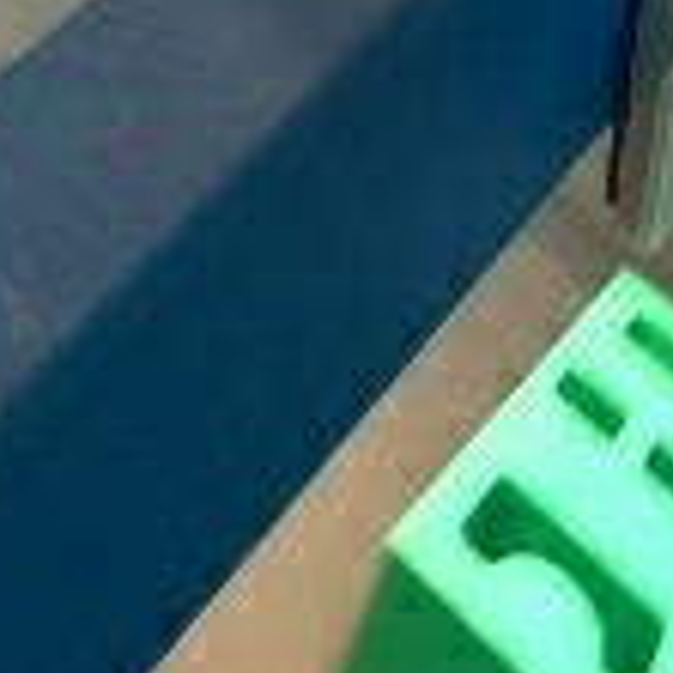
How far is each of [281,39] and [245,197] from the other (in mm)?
13

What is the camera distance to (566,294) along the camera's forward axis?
52.0 centimetres

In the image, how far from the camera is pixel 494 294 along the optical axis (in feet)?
1.61

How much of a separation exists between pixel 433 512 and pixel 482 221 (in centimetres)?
17.2

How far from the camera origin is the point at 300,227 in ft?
0.30

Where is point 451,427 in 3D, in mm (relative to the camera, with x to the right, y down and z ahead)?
(49, 28, 400)

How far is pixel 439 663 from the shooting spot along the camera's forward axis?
0.26 metres

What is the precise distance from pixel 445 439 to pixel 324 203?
1.005 feet

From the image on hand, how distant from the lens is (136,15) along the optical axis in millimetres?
96

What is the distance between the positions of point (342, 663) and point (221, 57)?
228mm

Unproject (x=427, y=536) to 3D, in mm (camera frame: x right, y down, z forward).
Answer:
(26, 42, 269)

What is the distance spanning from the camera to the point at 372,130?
3.70 inches

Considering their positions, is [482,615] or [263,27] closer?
[263,27]

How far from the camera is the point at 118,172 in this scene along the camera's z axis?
88 mm

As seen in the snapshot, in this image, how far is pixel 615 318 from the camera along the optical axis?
1.328 feet

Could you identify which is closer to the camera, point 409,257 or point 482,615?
point 409,257

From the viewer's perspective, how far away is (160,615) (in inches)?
4.04

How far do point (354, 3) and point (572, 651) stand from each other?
199mm

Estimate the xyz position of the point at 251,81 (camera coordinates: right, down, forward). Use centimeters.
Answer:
(-0.8, -1.8, 9.0)

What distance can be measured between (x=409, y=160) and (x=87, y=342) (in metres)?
0.04
